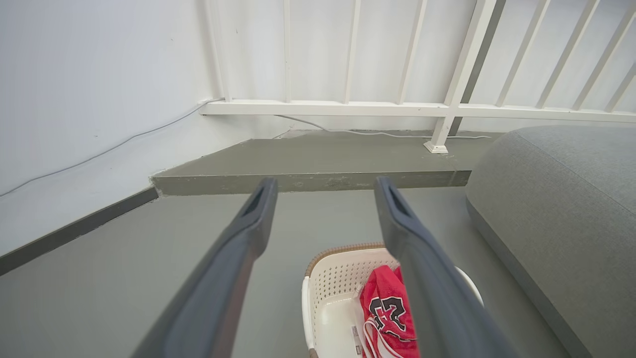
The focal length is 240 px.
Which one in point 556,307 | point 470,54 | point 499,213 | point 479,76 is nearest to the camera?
point 556,307

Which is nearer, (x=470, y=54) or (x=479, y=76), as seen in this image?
(x=470, y=54)

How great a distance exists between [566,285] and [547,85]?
2.725 feet

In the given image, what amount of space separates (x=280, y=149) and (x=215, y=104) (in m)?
0.279

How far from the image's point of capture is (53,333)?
44.7 centimetres

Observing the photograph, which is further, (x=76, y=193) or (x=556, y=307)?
(x=76, y=193)

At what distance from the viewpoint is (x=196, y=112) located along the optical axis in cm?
76.8

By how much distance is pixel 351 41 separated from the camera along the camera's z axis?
28.27 inches

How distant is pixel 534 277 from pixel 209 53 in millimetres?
990

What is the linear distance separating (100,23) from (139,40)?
0.081m

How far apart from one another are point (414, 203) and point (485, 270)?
10.66 inches

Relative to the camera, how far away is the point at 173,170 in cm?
78.1

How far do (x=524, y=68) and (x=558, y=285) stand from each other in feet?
2.708

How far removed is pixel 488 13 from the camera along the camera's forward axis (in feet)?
2.336

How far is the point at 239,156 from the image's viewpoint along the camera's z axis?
0.879 meters

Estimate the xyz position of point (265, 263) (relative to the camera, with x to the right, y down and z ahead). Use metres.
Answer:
(-0.131, 0.234, 0.612)

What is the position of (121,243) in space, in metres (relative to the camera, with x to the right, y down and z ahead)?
(-0.527, 0.195, 0.638)

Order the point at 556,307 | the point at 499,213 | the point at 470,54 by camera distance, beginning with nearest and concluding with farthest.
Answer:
the point at 556,307 < the point at 499,213 < the point at 470,54

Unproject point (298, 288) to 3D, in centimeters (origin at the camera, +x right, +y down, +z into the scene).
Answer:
(-4.2, 27.3, 56.5)

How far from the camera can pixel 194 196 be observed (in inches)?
31.58

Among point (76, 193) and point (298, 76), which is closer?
point (76, 193)

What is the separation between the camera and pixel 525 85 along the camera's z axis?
3.053 feet

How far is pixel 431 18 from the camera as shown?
3.037 feet
